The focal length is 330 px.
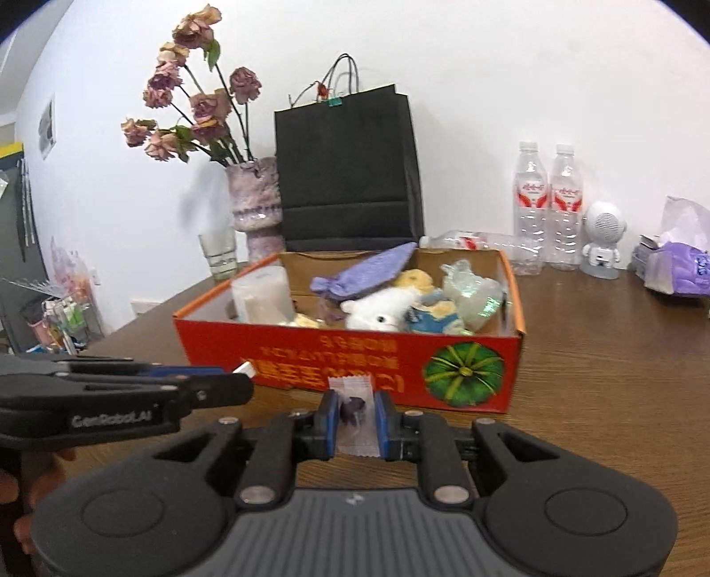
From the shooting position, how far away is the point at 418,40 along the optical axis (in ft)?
1.505

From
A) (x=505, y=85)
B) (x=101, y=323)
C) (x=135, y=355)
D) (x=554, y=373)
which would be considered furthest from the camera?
(x=101, y=323)

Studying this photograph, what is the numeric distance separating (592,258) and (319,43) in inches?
27.74

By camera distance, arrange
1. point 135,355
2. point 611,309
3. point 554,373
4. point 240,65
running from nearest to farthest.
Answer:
point 554,373
point 611,309
point 135,355
point 240,65

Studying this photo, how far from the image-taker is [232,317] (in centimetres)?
40.3

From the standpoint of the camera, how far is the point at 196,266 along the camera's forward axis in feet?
3.111

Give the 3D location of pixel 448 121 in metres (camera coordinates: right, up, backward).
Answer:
(0.174, 0.374, -0.525)

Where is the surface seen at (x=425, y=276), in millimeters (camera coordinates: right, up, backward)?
(80, 50, -375)

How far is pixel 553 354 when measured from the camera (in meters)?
0.296

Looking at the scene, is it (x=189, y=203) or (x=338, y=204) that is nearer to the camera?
(x=338, y=204)

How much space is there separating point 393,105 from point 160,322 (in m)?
0.540

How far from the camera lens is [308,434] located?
9.3 centimetres

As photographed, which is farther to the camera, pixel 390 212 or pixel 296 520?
pixel 390 212

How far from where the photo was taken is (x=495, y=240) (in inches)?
20.05

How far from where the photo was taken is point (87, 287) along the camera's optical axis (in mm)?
1366

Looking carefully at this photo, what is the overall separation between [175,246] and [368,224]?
29.09 inches

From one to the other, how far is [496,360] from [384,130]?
0.431 m

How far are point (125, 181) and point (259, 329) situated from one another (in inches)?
45.30

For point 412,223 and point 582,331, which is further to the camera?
point 412,223

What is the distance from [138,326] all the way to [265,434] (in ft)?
1.886

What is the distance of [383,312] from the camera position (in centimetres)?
33.8

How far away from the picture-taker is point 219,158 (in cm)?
59.8

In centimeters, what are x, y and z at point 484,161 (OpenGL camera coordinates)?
(23.9, 29.6, -53.5)
